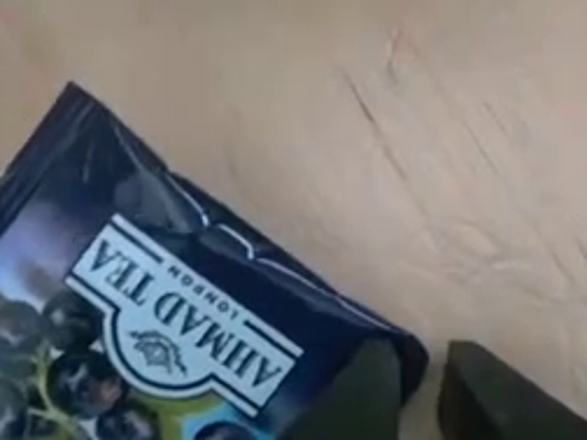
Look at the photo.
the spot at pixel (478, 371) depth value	0.088 meters
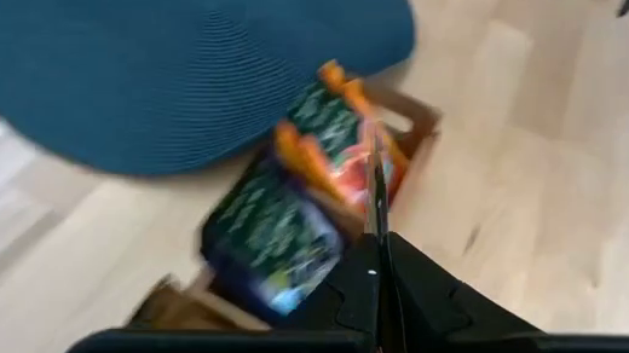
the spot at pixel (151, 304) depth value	0.157 meters
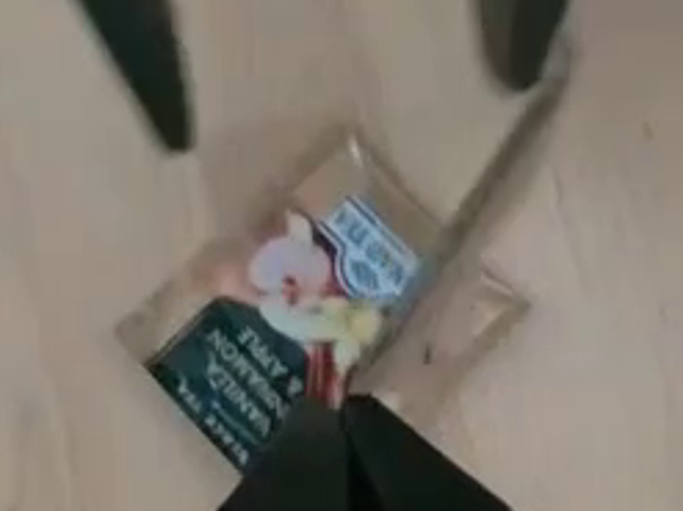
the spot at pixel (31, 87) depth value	0.231 meters
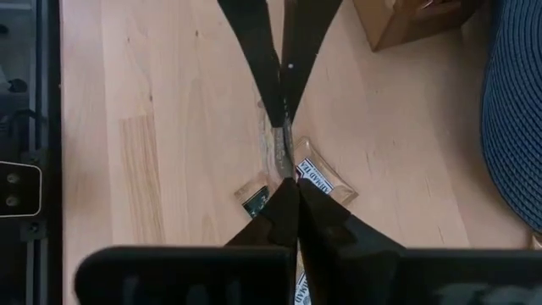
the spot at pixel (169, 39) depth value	0.270 meters
